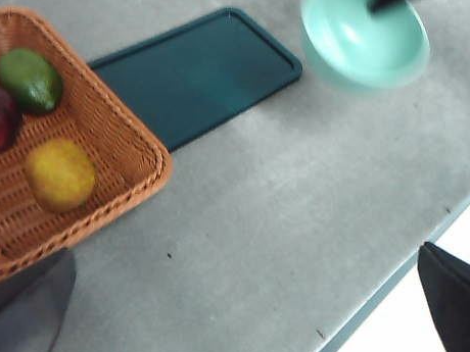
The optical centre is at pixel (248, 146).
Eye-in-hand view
Give three numbers, x, y, z, in centimetres: the position of the yellowish fruit relative to the camera, with axes x forward, y right, z up. -> 41.9, -16.9, -2.4
